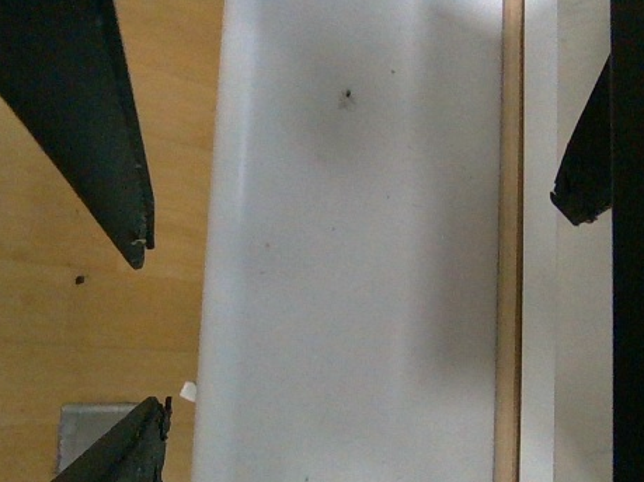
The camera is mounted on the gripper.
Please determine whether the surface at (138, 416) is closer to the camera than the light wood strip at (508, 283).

yes

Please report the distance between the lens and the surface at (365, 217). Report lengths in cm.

roughly 26.6 cm

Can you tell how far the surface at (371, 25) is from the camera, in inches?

roughly 11.1 in

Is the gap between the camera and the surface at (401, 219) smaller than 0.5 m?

yes

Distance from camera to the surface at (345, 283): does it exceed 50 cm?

no

